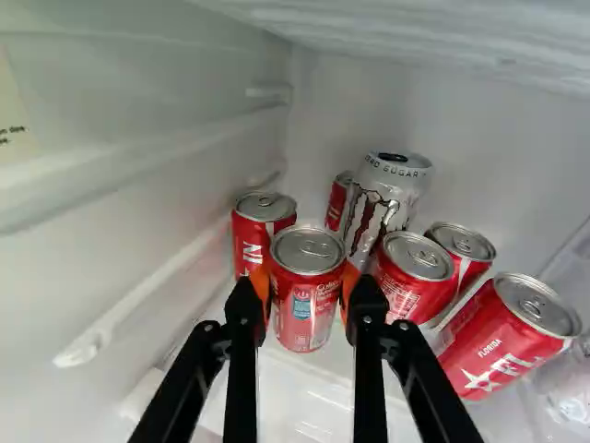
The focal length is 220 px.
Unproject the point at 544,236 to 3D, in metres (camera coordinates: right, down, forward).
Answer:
(0.291, 0.007, 0.261)

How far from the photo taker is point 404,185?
6.68 inches

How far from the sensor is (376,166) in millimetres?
172

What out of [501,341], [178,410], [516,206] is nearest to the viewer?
[178,410]

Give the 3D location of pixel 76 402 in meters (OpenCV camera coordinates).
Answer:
(-0.127, 0.095, 0.116)

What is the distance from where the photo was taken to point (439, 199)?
10.96 inches

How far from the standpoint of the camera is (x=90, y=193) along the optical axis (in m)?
0.097

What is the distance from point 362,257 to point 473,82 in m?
0.209

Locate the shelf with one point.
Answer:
[323,372]

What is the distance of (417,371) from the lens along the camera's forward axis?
0.099 meters

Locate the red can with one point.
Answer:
[306, 291]

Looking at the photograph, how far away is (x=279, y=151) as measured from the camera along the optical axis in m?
0.279

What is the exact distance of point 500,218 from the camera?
0.877ft

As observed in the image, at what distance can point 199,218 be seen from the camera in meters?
0.171

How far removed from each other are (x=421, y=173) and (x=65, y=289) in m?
0.222

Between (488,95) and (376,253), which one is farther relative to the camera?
(488,95)

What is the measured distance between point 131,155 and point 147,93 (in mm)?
32

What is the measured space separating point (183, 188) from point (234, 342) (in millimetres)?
103

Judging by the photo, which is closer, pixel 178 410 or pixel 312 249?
pixel 178 410
